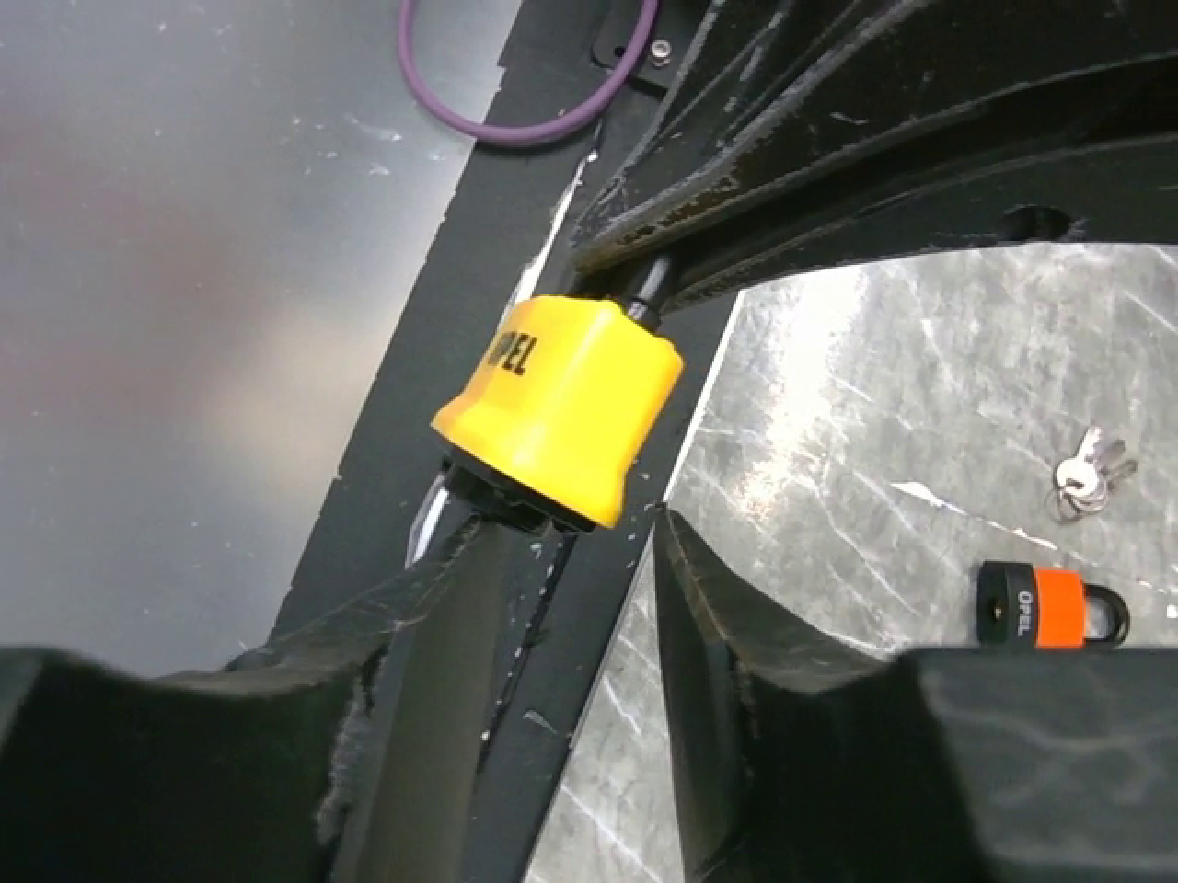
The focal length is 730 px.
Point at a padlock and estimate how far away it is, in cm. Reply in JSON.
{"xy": [1033, 607], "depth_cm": 33.1}
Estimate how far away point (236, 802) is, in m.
0.050
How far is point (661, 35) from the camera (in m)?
0.380
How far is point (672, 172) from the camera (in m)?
0.127
